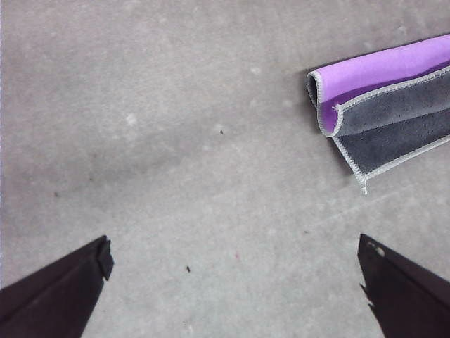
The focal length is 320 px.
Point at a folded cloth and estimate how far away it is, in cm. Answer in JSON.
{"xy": [387, 105], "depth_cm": 30.0}
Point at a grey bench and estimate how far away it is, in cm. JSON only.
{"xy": [176, 141], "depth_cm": 28.7}
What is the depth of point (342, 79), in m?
0.31
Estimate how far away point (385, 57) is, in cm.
31.9
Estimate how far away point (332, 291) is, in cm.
29.8
